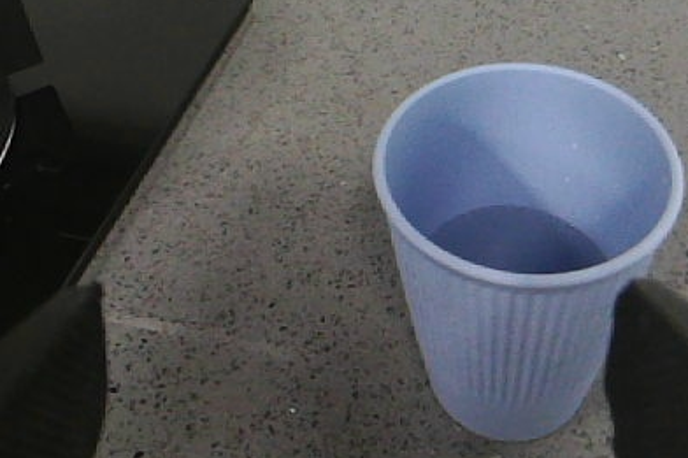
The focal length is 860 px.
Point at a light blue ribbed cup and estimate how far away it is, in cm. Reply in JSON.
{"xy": [551, 139], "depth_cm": 27.5}
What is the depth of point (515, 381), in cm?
24.8
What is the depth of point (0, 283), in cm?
34.1
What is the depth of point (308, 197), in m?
0.373
